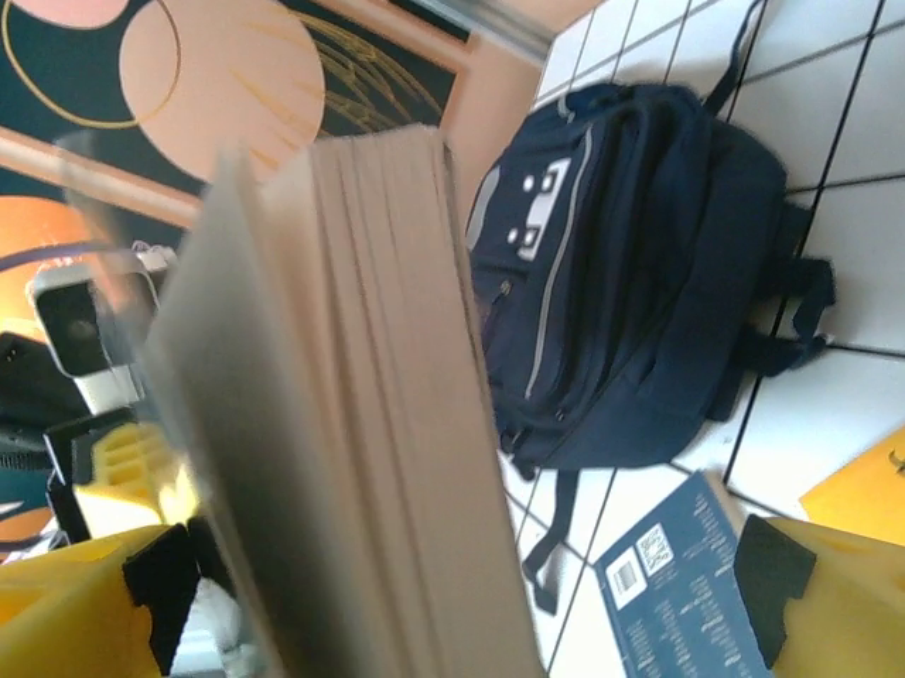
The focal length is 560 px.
### To narrow the gripper's gap from the yellow book at (x=859, y=500), is a move to the left or to the right needed?
right

### gripper needs to line up with the backpack at (x=632, y=225). which way should it move sideways, left or right?
right

### Would a 8.4 cm advance of the gripper leave its fingertips short of the spot where they're even with the yellow book at (x=859, y=500)? True or false?
true

### What vertical direction in the picture is the yellow book at (x=859, y=500) from the backpack at (x=632, y=225), up or down?
down

